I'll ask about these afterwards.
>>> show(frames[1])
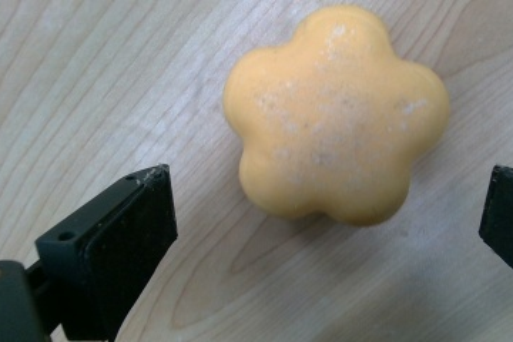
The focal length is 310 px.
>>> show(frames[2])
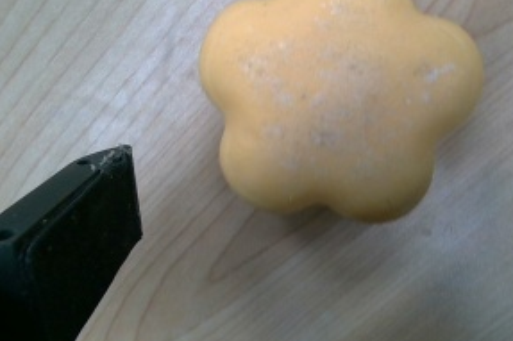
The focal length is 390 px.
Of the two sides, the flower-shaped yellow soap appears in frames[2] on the right.
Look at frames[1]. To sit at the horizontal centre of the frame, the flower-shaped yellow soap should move left.
